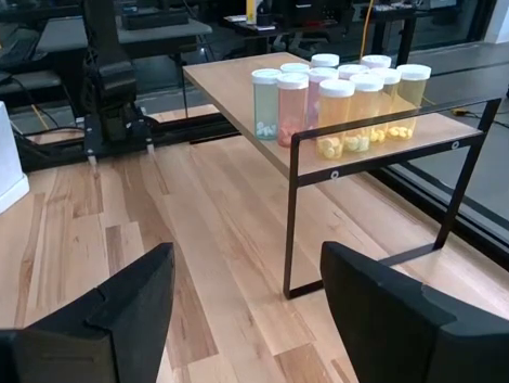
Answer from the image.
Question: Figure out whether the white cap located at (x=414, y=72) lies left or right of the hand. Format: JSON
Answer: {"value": "right"}

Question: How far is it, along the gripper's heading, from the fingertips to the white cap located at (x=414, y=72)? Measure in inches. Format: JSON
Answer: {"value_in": 8}

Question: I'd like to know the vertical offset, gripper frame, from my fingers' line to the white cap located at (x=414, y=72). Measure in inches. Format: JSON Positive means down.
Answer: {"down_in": -2}

